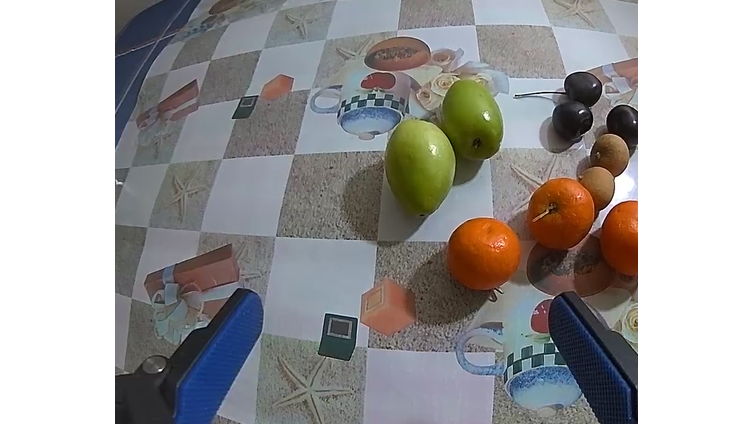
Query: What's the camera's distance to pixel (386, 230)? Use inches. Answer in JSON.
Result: {"value_in": 8}
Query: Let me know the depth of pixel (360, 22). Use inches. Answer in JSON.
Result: {"value_in": 11}
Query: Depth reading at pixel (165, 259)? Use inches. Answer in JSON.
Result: {"value_in": 9}
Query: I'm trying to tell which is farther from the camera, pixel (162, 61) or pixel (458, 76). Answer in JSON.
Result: {"value": "pixel (162, 61)"}
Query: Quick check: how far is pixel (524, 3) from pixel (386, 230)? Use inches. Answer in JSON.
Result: {"value_in": 10}
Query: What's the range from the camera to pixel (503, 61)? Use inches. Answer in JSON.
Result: {"value_in": 9}
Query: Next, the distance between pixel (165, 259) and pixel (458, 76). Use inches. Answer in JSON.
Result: {"value_in": 10}
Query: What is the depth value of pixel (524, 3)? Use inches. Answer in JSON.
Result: {"value_in": 10}
